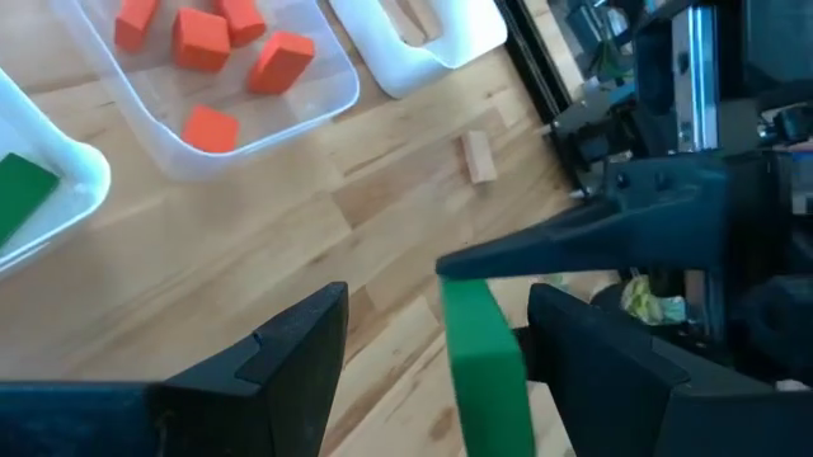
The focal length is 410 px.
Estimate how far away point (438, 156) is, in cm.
45.6
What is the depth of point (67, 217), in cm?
24.1
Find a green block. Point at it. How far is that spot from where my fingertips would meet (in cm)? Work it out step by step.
Where the fingertips would meet: at (447, 303), depth ≈ 11.0 cm
Green block: at (487, 362), depth ≈ 8.5 cm
Forward = object depth - fingertip depth = 8.5 - 11.0 = -2.5 cm
Right of the fingertips ≈ 0.6 cm
Down from the fingertips ≈ 0.8 cm
Distance = sqrt(forward^2 + right^2 + down^2) = sqrt((-2.5)^2 + 0.6^2 + 0.8^2) = 2.7 cm
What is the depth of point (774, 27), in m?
0.103
